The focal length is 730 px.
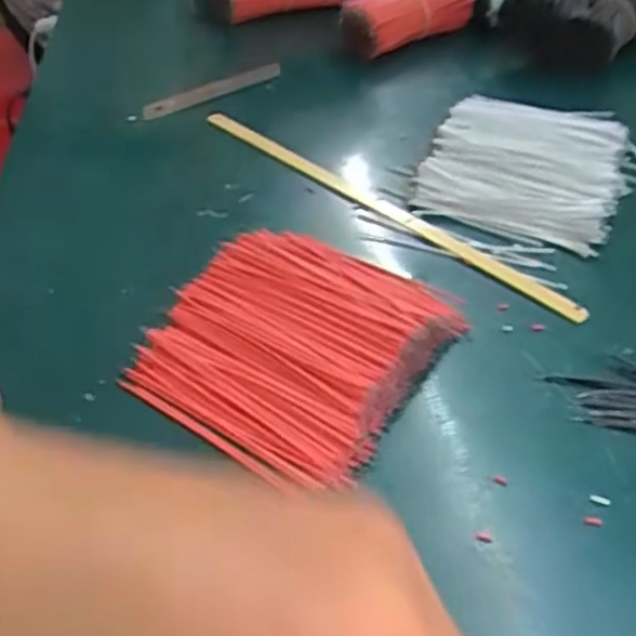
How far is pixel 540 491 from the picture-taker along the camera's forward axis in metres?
0.216

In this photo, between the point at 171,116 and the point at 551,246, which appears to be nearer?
the point at 551,246

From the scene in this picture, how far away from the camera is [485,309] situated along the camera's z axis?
0.916 feet

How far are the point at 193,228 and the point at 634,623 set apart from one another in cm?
23.6

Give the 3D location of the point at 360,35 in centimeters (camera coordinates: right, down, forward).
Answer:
(2.6, -17.4, 44.7)

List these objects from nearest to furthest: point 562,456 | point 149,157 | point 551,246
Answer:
point 562,456 < point 551,246 < point 149,157

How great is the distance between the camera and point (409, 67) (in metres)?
0.467

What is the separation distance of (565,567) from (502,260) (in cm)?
14.1

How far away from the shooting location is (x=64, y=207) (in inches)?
14.75

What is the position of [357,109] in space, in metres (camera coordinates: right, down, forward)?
(0.026, -0.137, 0.477)

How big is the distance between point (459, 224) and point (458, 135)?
53 millimetres

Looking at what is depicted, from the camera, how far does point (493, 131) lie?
13.77 inches

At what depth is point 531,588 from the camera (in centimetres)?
19.4

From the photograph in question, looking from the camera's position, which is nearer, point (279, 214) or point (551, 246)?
point (551, 246)

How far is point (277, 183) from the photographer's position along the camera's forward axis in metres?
0.351

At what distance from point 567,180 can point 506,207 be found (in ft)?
0.105

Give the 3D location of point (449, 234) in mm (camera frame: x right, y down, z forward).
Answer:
(57, -36, 316)

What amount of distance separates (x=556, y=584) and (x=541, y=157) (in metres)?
0.206

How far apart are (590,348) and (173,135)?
251mm

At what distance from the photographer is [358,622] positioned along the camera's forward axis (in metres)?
0.073

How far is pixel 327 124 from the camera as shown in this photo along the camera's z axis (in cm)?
47.9

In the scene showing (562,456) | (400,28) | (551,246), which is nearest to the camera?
(562,456)

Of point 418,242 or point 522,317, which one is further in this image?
point 418,242
